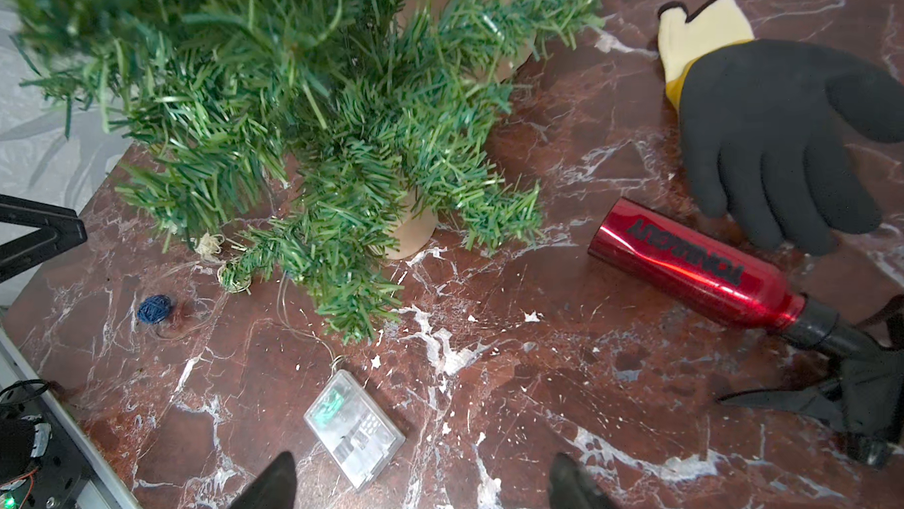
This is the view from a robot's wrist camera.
In the left-right direction, how far is the glove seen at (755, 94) from the fingers? A rough figure will do.

Roughly 259 mm to the right.

Before grasping, in my camera's picture, do I need to go up or down to point straight at the glove?

Direction: up.

